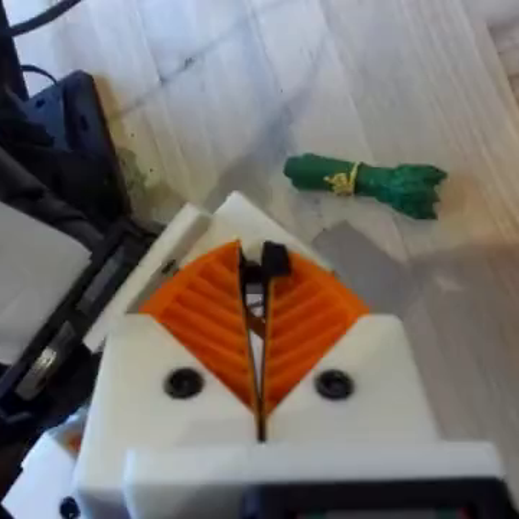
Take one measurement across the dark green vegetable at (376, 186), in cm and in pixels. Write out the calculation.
Physical size ≈ 10.1 cm
Endpoints: (286, 176), (438, 193)
Size in the image = √((438 − 286)² + (193 − 176)²) = 153 px
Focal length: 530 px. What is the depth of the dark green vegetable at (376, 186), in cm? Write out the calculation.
Depth = focal length × physical size / size in the image = 530 × 10.1 / 153 = 35.0 cm
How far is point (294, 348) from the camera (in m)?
0.16
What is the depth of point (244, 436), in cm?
12.4
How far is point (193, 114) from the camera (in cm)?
42.6
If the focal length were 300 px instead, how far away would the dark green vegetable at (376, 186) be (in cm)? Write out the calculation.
Depth = focal length × physical size / size in the image = 300 × 10.1 / 153 = 19.8 cm
